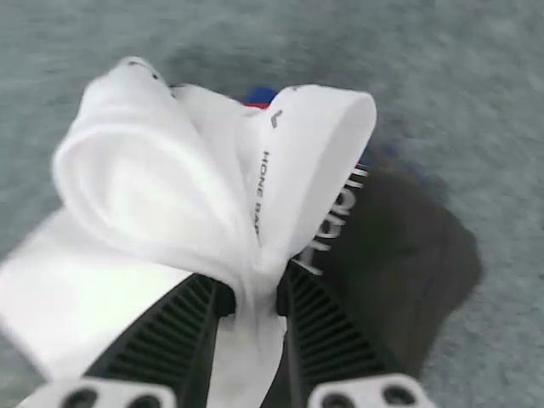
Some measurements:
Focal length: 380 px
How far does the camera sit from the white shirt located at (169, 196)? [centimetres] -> 12.6
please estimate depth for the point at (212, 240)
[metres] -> 0.126
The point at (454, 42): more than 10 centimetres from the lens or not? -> Yes
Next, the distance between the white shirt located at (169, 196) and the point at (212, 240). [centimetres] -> 2.0
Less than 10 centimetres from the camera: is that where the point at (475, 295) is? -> No
